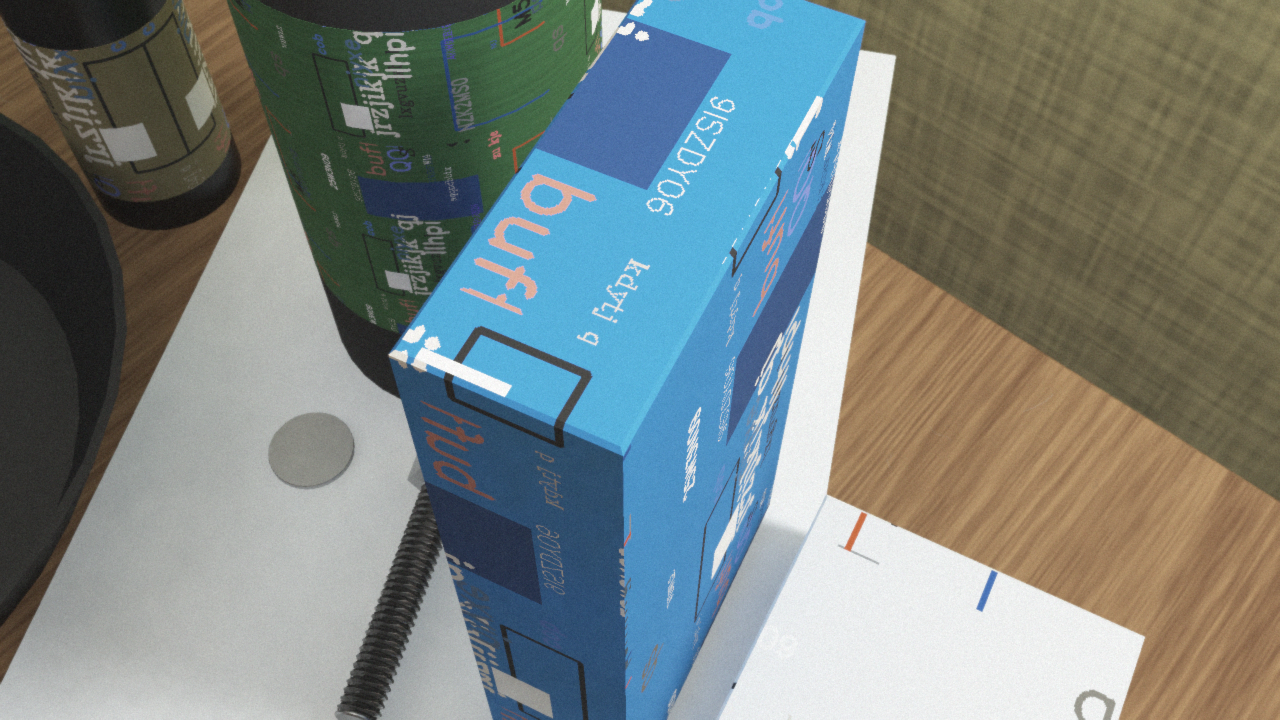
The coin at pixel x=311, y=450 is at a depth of 39.3 cm.
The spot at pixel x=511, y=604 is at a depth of 25.5 cm.
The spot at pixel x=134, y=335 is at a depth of 42.0 cm.
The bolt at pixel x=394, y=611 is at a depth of 35.3 cm.
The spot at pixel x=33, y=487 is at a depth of 38.6 cm.
